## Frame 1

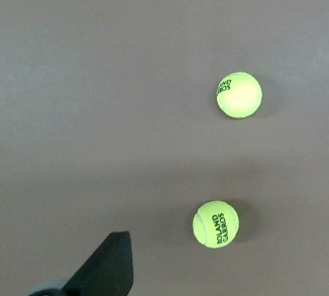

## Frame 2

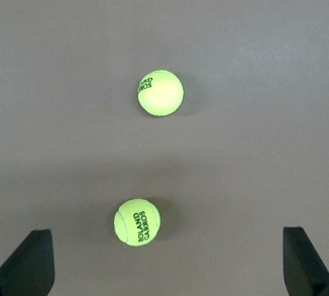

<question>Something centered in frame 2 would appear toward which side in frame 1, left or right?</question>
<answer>right</answer>
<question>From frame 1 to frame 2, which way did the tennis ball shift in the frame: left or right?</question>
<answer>left</answer>
